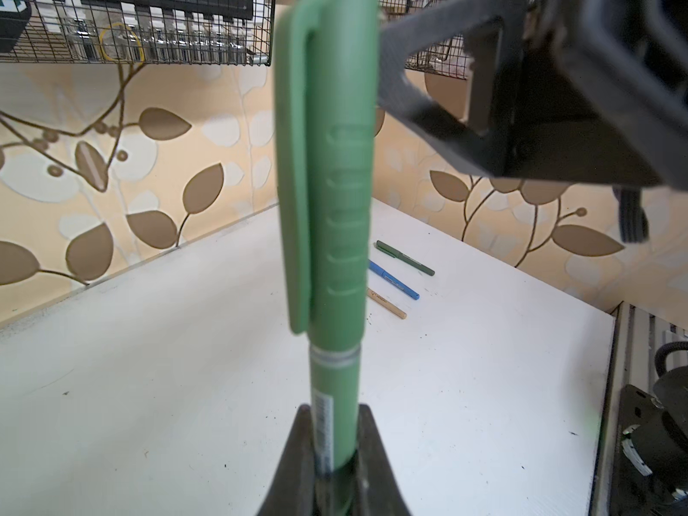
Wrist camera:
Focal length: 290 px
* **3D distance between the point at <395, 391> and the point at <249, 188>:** 21 in
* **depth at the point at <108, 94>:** 17 in
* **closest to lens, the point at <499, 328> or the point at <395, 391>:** the point at <395, 391>
